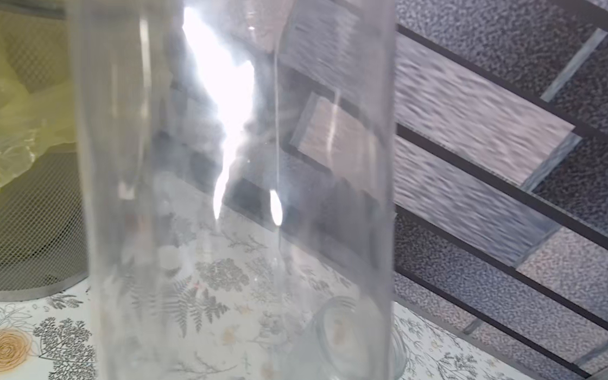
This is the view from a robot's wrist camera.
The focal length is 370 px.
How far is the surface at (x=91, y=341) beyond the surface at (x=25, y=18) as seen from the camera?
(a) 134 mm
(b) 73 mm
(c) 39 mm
(a)
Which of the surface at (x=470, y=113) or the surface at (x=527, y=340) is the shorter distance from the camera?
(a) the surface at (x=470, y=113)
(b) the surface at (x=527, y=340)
(a)
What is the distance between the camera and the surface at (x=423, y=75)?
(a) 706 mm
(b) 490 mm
(b)
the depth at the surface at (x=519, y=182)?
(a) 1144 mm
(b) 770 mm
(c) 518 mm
(c)
